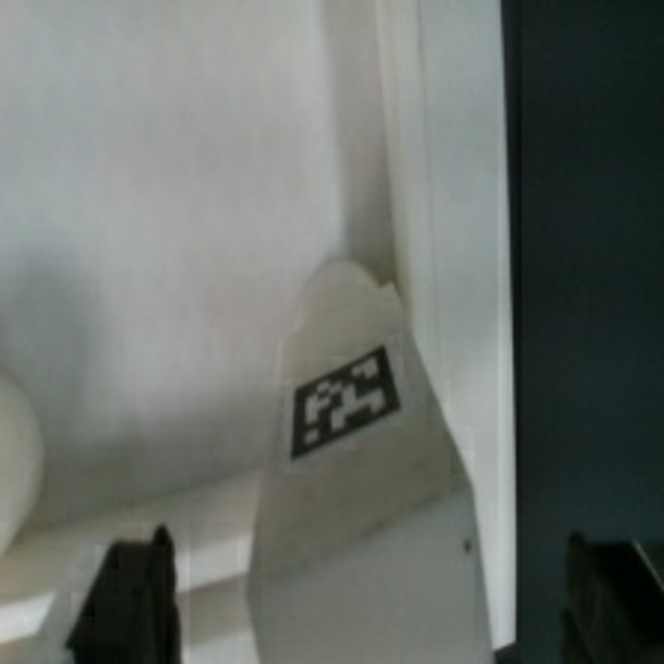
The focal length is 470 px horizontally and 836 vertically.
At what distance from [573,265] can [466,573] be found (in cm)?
11.5

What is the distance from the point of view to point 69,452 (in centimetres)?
15.2

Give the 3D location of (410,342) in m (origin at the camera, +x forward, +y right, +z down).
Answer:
(0.096, 0.015, 0.002)

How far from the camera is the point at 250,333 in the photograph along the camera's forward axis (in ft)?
0.491

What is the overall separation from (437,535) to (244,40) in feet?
0.342

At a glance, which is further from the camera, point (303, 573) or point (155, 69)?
point (155, 69)

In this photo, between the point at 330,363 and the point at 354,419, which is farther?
the point at 330,363

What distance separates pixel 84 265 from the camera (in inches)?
5.61

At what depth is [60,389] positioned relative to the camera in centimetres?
14.8

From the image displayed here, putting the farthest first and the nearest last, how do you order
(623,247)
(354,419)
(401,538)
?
1. (623,247)
2. (354,419)
3. (401,538)

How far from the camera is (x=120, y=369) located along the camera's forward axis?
14.8cm

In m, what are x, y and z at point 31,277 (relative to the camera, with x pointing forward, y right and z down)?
(0.142, -0.092, -0.008)

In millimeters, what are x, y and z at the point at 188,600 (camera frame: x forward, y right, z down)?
(144, -46, 47)

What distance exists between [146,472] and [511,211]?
0.128 metres

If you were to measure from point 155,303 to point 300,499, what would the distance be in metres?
0.091

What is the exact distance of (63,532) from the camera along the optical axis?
6.07 inches

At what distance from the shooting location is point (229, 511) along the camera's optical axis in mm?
150

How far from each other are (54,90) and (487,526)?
0.473 ft

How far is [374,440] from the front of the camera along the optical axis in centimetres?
7.6

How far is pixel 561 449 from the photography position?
16.6 cm

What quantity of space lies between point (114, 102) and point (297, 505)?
101 mm

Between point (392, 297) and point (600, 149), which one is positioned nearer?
point (392, 297)

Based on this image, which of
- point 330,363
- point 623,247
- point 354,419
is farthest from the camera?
point 623,247
